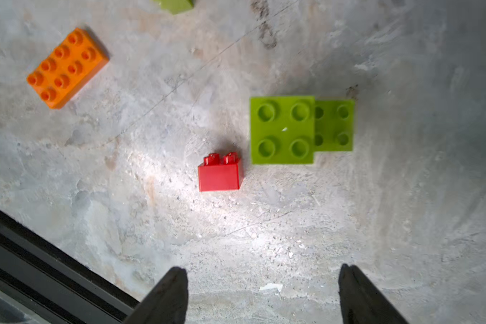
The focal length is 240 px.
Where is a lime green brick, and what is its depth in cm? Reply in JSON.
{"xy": [281, 116], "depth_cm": 14.5}
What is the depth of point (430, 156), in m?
0.22
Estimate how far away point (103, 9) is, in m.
0.20
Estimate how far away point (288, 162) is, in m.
0.15
